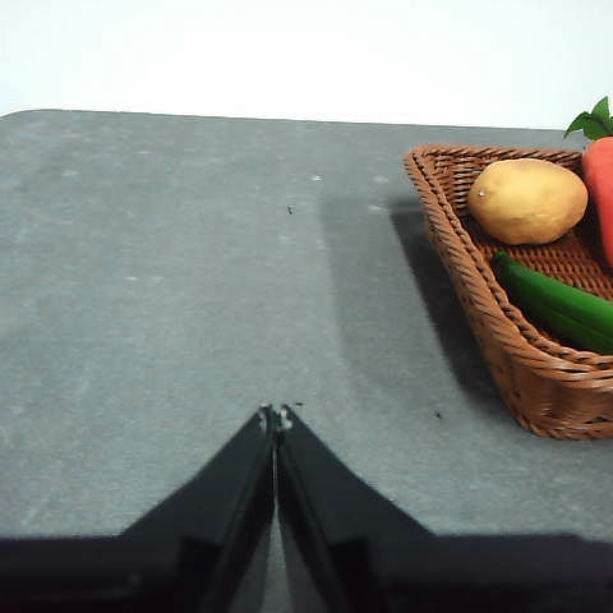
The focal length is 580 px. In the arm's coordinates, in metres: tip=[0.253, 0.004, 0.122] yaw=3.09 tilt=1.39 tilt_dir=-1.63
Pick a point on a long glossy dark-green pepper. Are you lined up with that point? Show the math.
Long glossy dark-green pepper: at (585, 313)
Going straight down, the gripper lands: below the picture
Offset right in the picture ≈ 0.172 m
Offset up in the picture ≈ 0.172 m
Picture right, in the arm's axes = (cos(yaw), sin(yaw)) = (cos(3.09), sin(3.09)) = (-0.999, 0.052)
Picture up, in the arm's axes = (-sin(yaw), cos(yaw)) = (-0.052, -0.999)
Move = offset right × picture right + offset up × picture up = 0.172 × (-0.999, 0.052) + 0.172 × (-0.052, -0.999) = (-0.181, -0.163) m
New position = tip + move = (0.253, 0.004) + (-0.181, -0.163) = (0.072, -0.159) m
Length of the move = √((-0.181)² + (-0.163)²) = 0.244 m
Lined up (within 0.02 m)? 0.244 ≥ 0.02, so no
